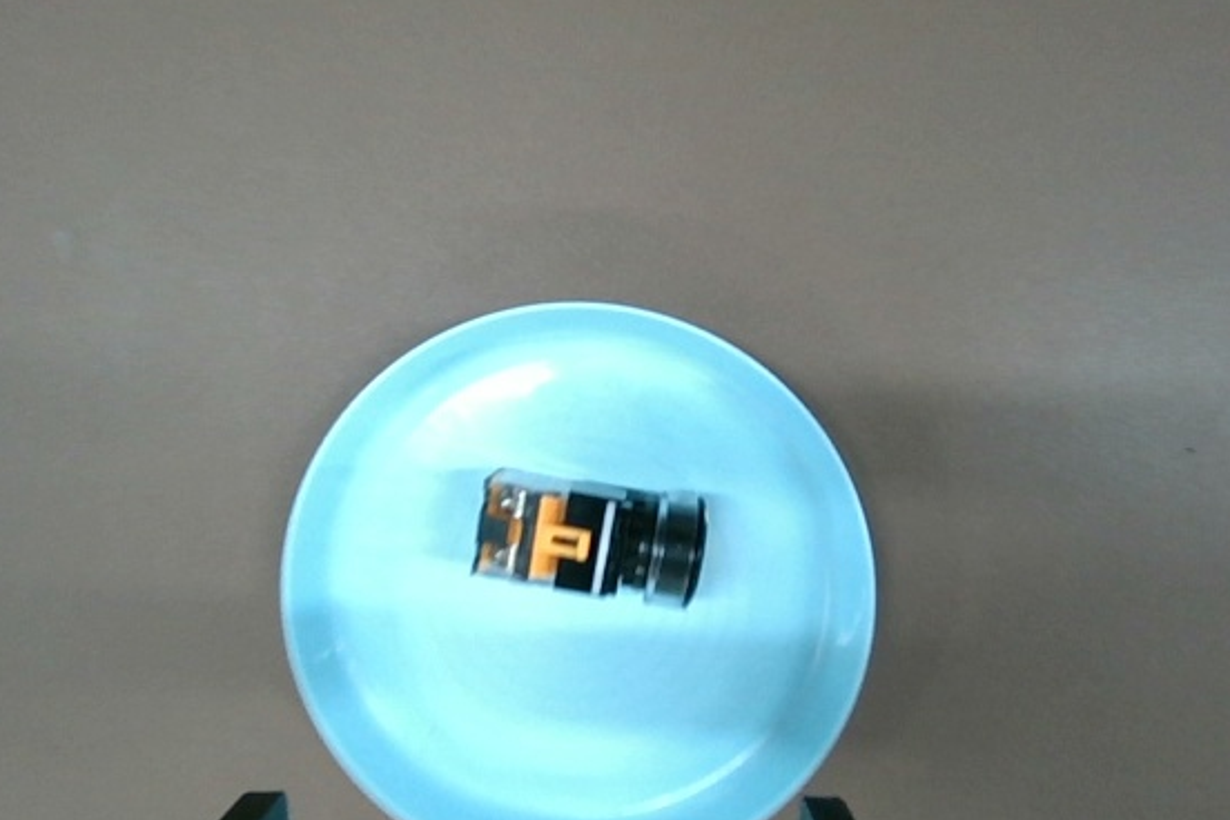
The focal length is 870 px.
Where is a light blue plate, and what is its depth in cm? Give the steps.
Location: (553, 731)
Opposite edges: (281, 592), (872, 592)
Size in the image = 872 - 281 = 591 px
Physical size ≈ 18.6 cm
Distance from the camera = focal length × physical size / size in the image = 870 × 18.6 / 591 = 27.4 cm
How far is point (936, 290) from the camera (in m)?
0.27
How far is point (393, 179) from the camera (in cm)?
27.1
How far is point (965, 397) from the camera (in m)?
0.27
